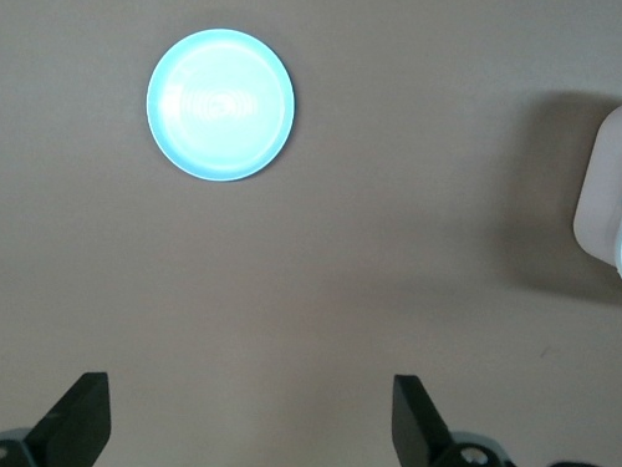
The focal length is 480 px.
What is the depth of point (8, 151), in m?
0.639
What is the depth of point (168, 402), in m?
0.682
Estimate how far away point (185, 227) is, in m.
0.642
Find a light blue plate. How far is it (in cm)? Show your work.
Position in the image: (220, 95)
Endpoints: (168, 52), (272, 157)
Span in pixels = sqrt((272 - 168)^2 + (157 - 52)^2) = 148 px
Physical span ≈ 18.3 cm
Distance from the camera = focal length * physical span / span in pixels = 480 * 18.3 / 148 = 59.4 cm
